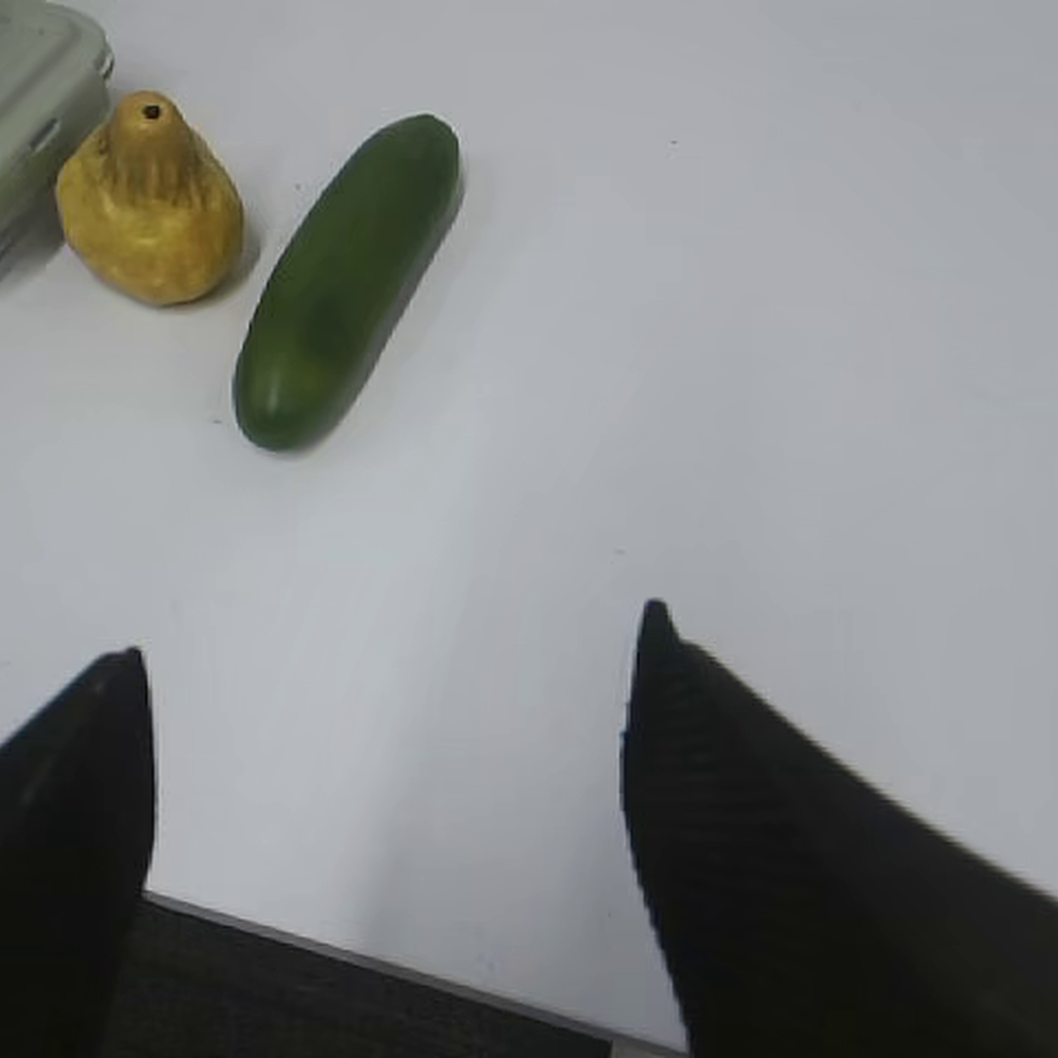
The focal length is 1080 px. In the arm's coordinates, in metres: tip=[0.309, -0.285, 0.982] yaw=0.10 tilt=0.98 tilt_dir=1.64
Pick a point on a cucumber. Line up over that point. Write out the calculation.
Cucumber: at (347, 278)
Going straight down, the gripper lands at: (348, 987)
Offset right in the image ≈ -0.003 m
Offset up in the image ≈ 0.241 m
Image right, in the arm's axes = (cos(yaw), sin(yaw)) = (cos(0.10), sin(0.10)) = (0.995, 0.100)
Image up, in the arm's axes = (-sin(yaw), cos(yaw)) = (-0.100, 0.995)
Move = offset right · image right + offset up · image up = -0.003 · (0.995, 0.100) + 0.241 · (-0.100, 0.995) = (-0.027, 0.239) m
Goal = tip + move = (0.309, -0.285) + (-0.027, 0.239) = (0.282, -0.046) m
Distance to move = √((-0.027)² + 0.239²) = 0.241 m
Lined up before the move (within 0.02 m)? 0.241 ≥ 0.02, so no
